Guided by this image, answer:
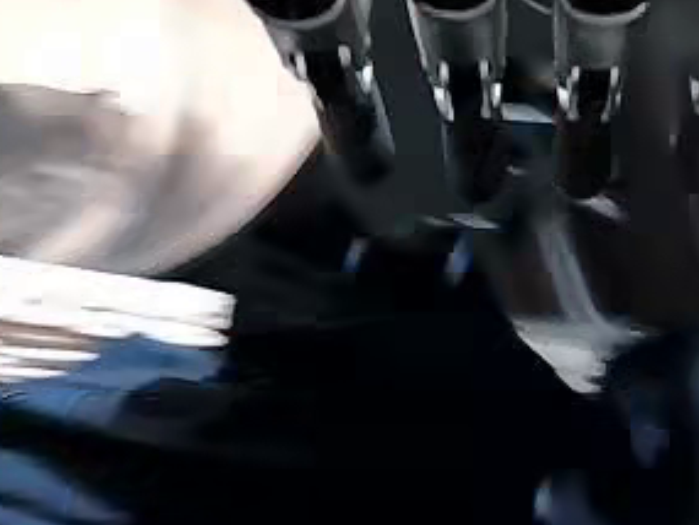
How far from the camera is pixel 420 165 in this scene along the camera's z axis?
0.647 ft

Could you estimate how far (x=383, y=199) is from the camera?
0.651ft

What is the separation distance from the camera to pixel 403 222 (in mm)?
200

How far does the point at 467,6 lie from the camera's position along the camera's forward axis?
5.54 inches
